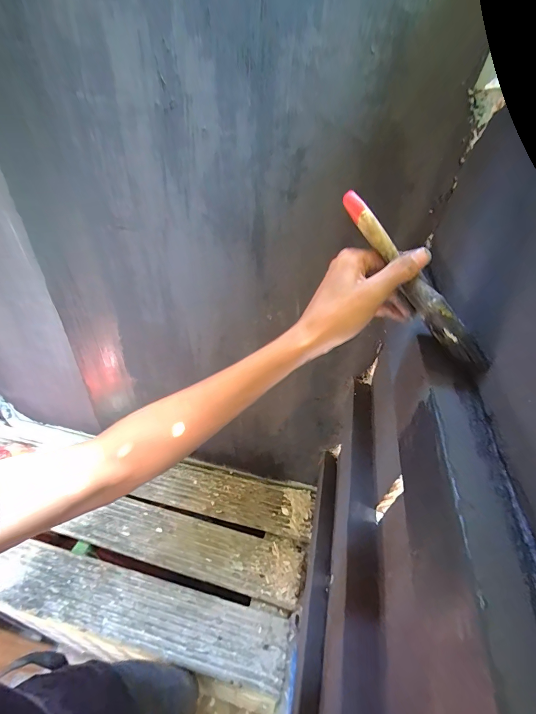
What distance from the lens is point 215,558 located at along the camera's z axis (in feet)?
2.93

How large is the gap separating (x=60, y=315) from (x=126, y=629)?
784 mm

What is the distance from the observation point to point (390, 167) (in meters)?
0.46

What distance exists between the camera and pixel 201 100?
0.47m

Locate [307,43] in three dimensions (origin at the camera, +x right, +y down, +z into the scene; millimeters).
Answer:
(49, -391, 400)

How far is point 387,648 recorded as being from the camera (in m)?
0.34

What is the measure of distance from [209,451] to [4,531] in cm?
80.7

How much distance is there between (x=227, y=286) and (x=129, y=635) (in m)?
0.85

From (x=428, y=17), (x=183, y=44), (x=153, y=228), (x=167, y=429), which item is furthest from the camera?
(x=153, y=228)

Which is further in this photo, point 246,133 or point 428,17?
point 246,133

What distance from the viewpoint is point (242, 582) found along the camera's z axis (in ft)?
2.81

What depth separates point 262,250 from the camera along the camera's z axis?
59.4 centimetres

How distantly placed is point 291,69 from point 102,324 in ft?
2.09

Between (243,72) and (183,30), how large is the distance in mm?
90

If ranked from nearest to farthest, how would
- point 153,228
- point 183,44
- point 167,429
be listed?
1. point 167,429
2. point 183,44
3. point 153,228

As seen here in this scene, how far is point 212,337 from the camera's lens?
735 mm

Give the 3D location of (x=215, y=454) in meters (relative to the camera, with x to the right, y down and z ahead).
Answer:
(-0.167, 0.310, 1.020)

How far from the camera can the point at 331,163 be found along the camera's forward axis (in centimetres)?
48.8

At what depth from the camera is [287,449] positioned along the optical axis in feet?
3.02

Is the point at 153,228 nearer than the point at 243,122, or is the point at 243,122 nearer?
the point at 243,122

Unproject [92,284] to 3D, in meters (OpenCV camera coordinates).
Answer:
(-0.399, -0.164, 0.731)

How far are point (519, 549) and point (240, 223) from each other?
53.4 centimetres
